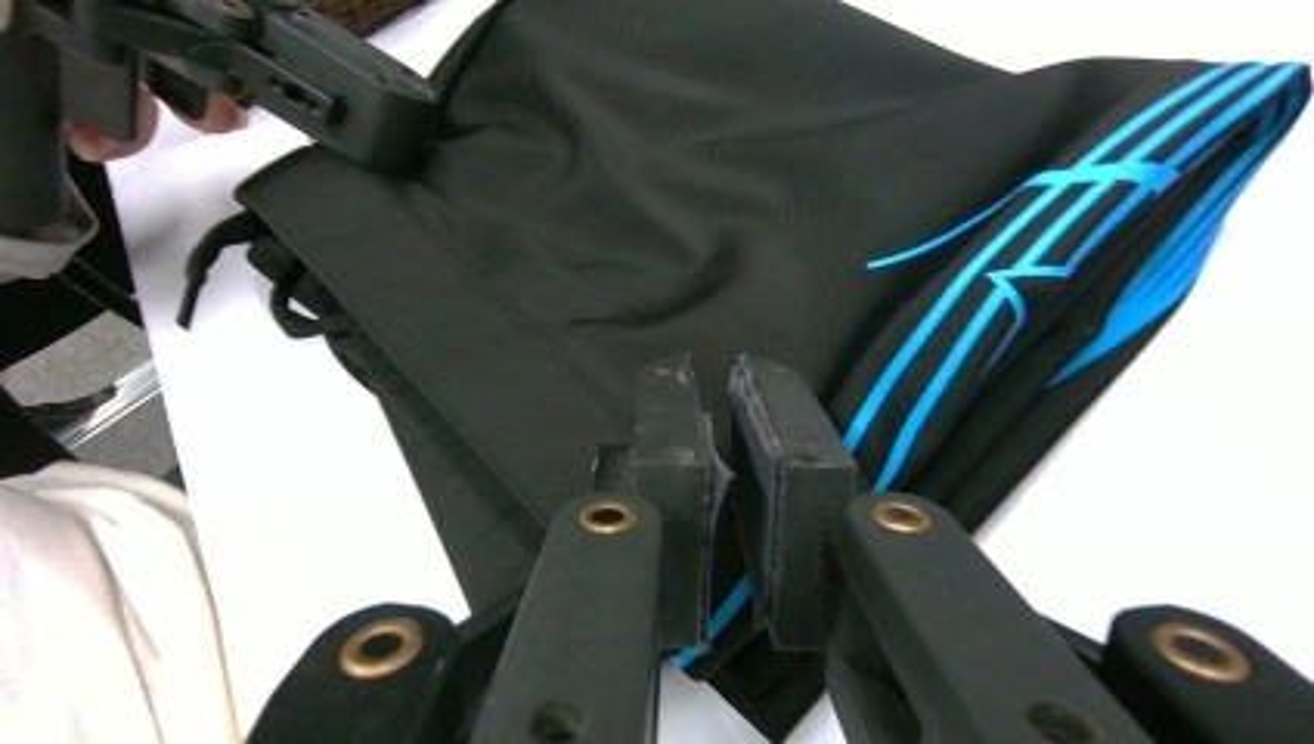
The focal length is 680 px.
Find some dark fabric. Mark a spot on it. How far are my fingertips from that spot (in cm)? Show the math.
Where the fingertips would meet: at (709, 409), depth ~ 11.2 cm
Dark fabric: at (732, 178), depth ~ 18.1 cm
Ahead = object depth - fingertip depth = 18.1 - 11.2 = 6.9 cm
Right of the fingertips ~ 1.2 cm
Down from the fingertips ~ -5.8 cm
Total distance = sqrt(ahead**2 + right**2 + down**2) = sqrt(6.9**2 + 1.2**2 + (-5.8)**2) = 9.1 cm
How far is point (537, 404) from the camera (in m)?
0.148
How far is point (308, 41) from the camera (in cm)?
16.5
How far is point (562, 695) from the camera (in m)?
0.049
